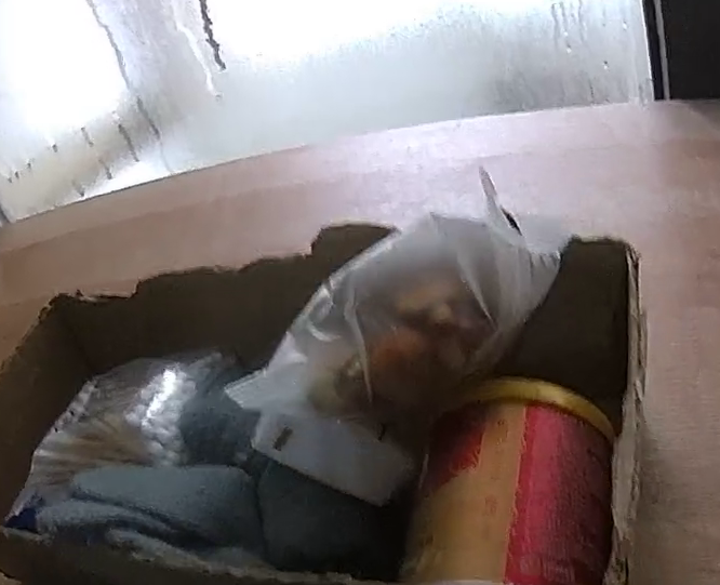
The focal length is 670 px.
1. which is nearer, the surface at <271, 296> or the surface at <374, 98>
surface at <271, 296>
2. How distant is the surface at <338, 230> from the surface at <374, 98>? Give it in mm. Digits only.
373
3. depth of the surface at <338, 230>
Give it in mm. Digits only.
238
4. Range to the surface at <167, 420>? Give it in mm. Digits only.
232
